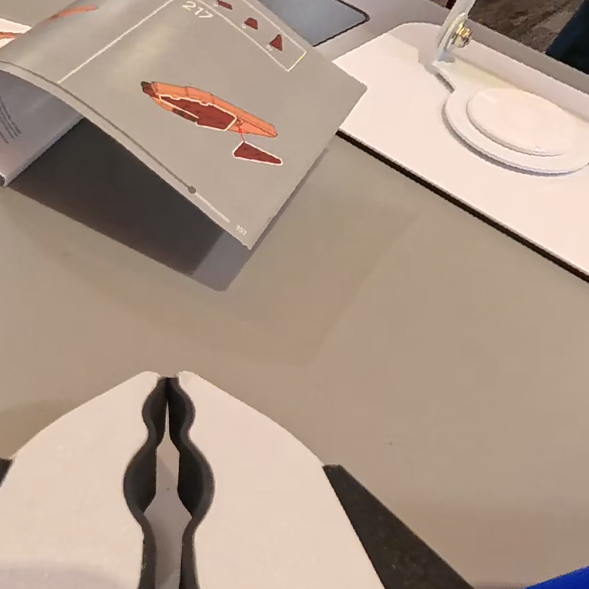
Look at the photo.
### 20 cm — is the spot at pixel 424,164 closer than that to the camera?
No.

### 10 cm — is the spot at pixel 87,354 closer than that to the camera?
No.

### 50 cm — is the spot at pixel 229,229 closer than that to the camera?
Yes.

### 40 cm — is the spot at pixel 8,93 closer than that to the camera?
Yes.

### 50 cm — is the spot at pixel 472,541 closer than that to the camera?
Yes.

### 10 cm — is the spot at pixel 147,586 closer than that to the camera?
Yes.

